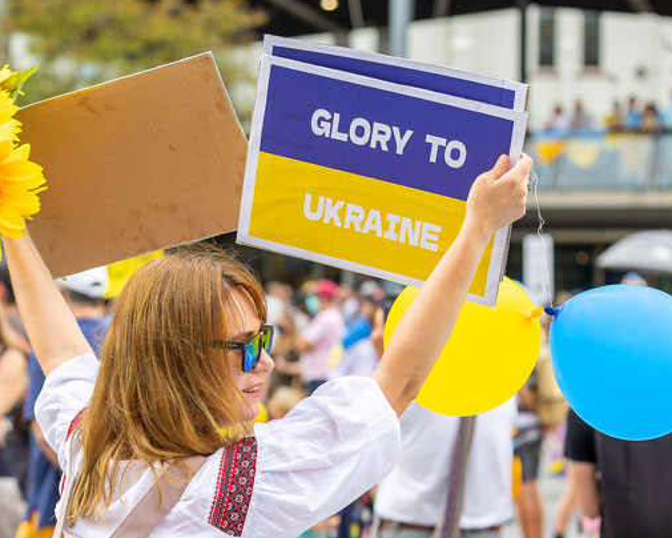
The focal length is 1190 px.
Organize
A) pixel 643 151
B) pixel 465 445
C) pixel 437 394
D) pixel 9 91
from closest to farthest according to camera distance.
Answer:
1. pixel 9 91
2. pixel 437 394
3. pixel 465 445
4. pixel 643 151

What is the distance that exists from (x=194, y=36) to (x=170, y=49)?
51cm

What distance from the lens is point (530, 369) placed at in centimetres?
252

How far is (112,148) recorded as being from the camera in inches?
95.9

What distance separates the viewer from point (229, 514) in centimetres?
179

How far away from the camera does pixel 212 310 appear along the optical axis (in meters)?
1.92

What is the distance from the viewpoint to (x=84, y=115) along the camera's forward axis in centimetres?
241

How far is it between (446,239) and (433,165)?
5.4 inches

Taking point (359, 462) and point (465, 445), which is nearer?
point (359, 462)

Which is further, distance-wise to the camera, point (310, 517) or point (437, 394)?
point (437, 394)

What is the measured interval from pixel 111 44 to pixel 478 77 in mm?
20021

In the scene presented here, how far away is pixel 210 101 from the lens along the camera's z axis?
2428 millimetres

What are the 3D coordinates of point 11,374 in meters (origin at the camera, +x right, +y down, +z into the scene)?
(-1.49, 0.49, 5.40)

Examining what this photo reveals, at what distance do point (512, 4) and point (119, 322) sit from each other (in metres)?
28.3

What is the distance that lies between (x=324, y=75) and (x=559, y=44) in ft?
108

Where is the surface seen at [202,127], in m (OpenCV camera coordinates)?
(-0.27, -0.29, 2.44)

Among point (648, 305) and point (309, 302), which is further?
point (309, 302)

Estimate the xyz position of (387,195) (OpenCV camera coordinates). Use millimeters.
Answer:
(98, -139, 2259)

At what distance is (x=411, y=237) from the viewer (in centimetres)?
223

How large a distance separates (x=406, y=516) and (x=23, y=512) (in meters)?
2.04

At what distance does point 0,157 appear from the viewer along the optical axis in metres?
2.07

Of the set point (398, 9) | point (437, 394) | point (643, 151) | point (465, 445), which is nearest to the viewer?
point (437, 394)

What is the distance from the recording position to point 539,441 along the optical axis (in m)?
8.44
